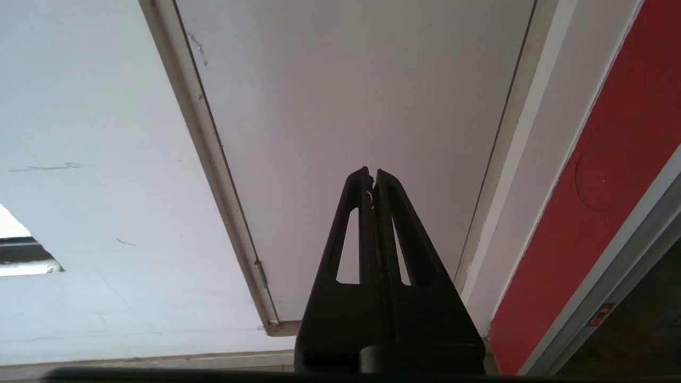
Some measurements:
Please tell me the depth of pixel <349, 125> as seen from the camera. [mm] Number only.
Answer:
592
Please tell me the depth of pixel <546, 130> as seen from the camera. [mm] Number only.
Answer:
572
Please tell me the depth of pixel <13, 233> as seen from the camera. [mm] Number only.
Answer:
797
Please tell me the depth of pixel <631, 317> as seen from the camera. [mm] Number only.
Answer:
636
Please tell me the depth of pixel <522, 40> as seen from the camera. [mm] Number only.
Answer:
512
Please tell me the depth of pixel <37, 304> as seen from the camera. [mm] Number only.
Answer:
869
